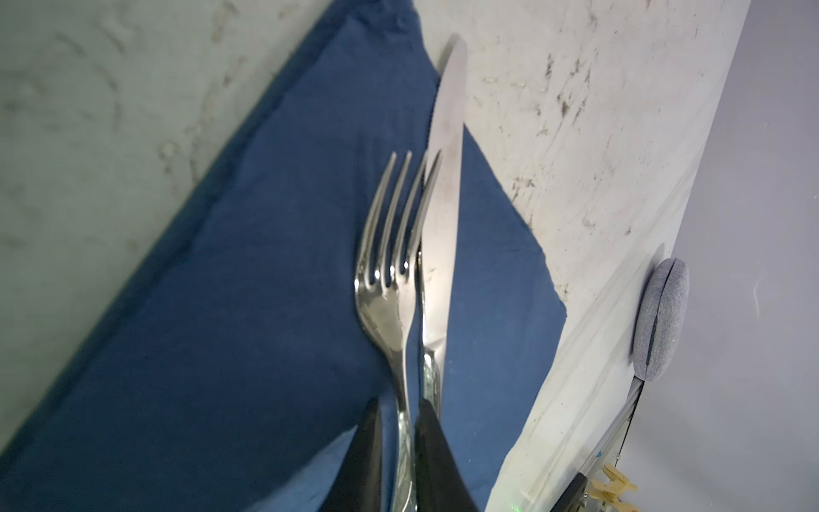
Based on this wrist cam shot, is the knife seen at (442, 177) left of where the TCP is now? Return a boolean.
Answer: false
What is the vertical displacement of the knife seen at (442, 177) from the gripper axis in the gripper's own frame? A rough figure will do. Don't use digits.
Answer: sixty-six millimetres up
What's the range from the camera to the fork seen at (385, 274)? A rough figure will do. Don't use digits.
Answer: eighty-seven millimetres
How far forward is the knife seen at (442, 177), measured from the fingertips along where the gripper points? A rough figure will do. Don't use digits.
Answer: thirty-one millimetres
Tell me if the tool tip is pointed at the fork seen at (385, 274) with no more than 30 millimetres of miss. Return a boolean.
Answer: false
